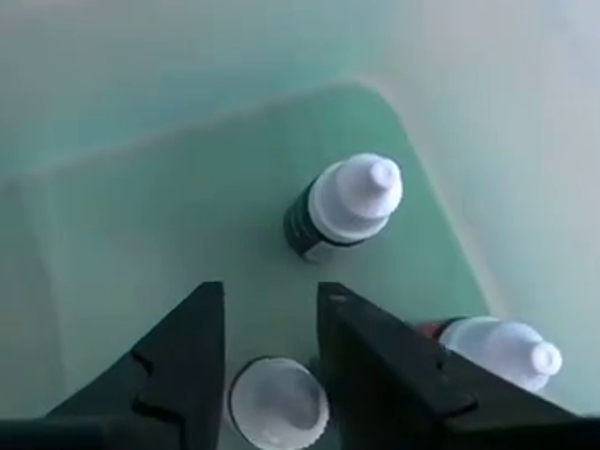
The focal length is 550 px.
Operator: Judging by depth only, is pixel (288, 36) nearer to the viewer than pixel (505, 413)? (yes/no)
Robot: No
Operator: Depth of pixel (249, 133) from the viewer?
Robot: Approx. 156 mm
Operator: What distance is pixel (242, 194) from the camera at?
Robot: Approx. 152 mm
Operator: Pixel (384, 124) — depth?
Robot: Approx. 168 mm
